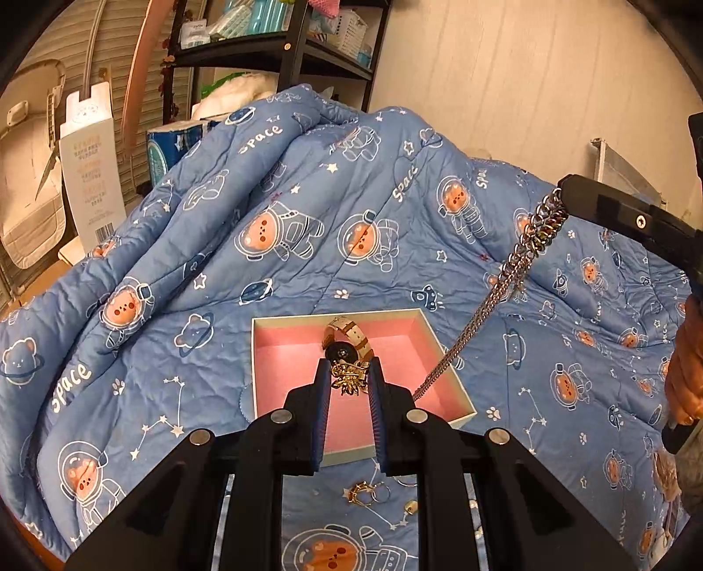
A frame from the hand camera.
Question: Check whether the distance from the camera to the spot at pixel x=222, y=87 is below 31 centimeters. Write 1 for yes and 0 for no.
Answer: 0

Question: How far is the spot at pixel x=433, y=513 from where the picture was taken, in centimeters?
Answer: Depth: 4.3 centimeters.

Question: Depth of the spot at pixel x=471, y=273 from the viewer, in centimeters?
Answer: The camera is 46.1 centimeters from the spot at pixel x=471, y=273.

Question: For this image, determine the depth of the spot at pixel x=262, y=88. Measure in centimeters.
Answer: It's roughly 51.7 centimeters from the lens.

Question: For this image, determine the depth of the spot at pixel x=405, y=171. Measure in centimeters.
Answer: Around 38.1 centimeters.

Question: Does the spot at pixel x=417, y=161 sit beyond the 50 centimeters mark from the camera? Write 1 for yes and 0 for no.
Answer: 0

